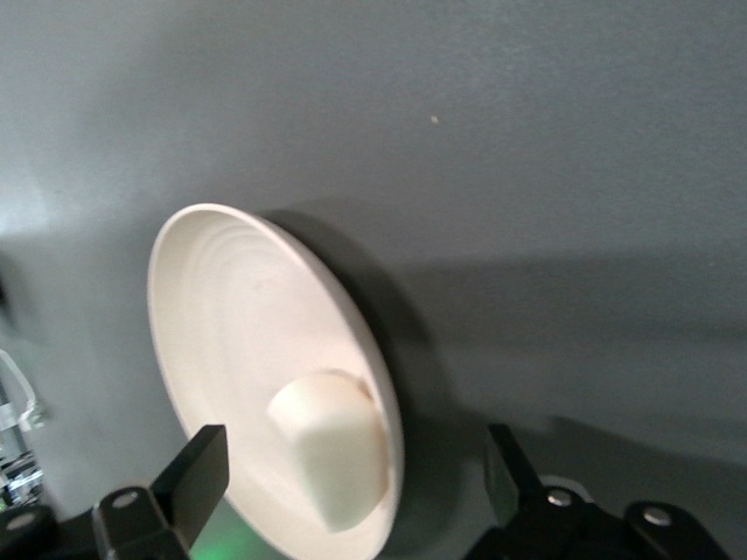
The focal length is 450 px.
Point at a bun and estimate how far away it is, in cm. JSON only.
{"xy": [333, 450], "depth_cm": 18.5}
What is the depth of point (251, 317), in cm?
25.5
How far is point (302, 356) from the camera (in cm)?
23.4
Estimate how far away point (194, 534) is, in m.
0.127
